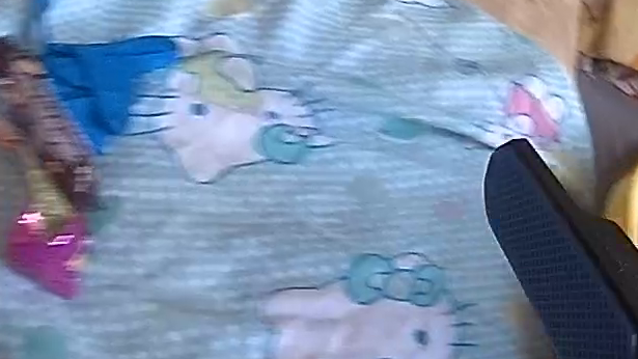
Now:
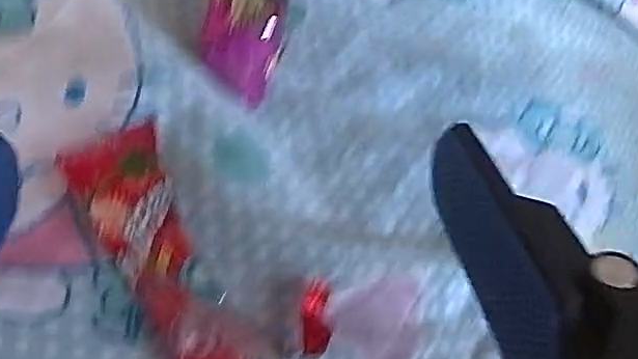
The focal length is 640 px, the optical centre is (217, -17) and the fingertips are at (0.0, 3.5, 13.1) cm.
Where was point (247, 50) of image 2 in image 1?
[51, 252]
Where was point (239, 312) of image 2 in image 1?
out of view
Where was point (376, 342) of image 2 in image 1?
out of view
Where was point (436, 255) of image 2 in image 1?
out of view
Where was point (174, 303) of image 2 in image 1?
out of view
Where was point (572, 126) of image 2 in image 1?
[411, 272]
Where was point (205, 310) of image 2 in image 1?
out of view
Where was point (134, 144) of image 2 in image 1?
out of view
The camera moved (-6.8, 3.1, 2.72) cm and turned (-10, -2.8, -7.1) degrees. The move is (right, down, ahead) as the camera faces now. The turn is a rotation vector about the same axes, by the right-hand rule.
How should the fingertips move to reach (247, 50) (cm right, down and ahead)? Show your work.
Match in image 1: (51, 252)
Lens distortion: too large to triangulate
Depth by eye ≈ 19.7 cm
Right of the camera = (x - centre x) * depth / focal length = (247 - 217) * 19.7 / 640 = 0.9 cm
Down from the camera = (y - centre y) * depth / focal length = (50 - (-17)) * 19.7 / 640 = 2.1 cm
Offset = (right, down, depth) - fingertips = (0.9, 2.1, 19.7) - (0.0, 3.5, 13.1) = (0.9, -1.4, 6.6) cm
Between the fingers? no
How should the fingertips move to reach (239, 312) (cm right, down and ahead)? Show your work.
Match in image 1: out of view, so can't triangulate
Depth by eye ≈ 14.9 cm
Right of the camera ≈ 0.6 cm
Down from the camera ≈ 8.5 cm
Offset = (right, down, depth) - fingertips = (0.6, 8.5, 14.9) - (0.0, 3.5, 13.1) = (0.6, 5.0, 1.8) cm
Between the fingers? no
